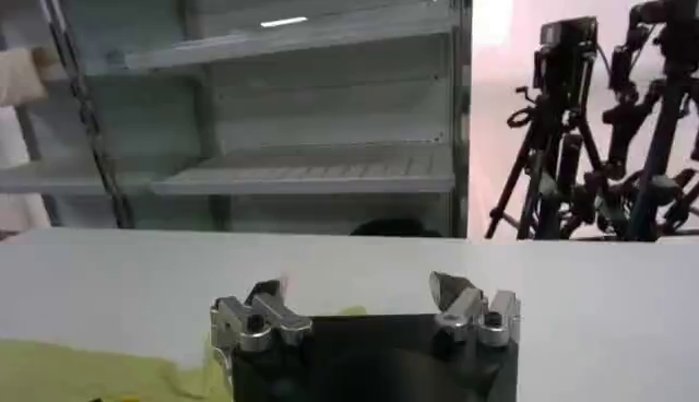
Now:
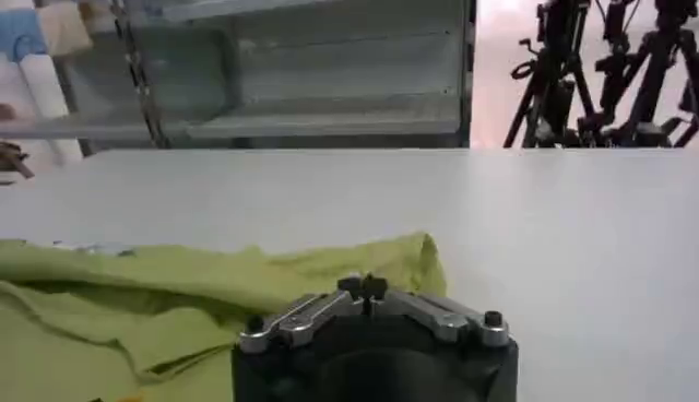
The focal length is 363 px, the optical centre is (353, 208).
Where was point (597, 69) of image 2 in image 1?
[605, 120]
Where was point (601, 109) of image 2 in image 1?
[609, 162]
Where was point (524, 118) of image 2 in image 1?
[523, 170]
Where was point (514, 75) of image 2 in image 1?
[511, 123]
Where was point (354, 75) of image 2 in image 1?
[337, 123]
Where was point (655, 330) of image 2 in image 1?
out of view
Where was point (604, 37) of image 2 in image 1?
[610, 86]
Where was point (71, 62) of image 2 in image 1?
[32, 108]
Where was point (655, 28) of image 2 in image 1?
[663, 76]
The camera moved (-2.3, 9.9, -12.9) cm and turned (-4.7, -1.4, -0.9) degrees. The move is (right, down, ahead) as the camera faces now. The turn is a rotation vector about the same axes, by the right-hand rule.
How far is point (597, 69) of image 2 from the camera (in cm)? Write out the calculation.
Match in image 1: (605, 120)
Lens distortion: small
With the camera's turn undone = (605, 120) rotated by (4.7, 1.4, 0.9) degrees = (626, 90)
Shift in x = 626 - 597 = 29 px
Pixels from centre = 626 - 353 = 273 px
Depth = (focal length * move right - pixels from centre * move ahead) / shift = (363 * (-2.3) - 273 * (-12.9)) / 29 = (-834.9 - (-3521.7)) / 29 = 2686.8 / 29 = 92.6 cm
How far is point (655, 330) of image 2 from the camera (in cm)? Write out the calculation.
Match in image 1: out of view, so can't triangulate
Depth by eye ≈ 22.8 cm
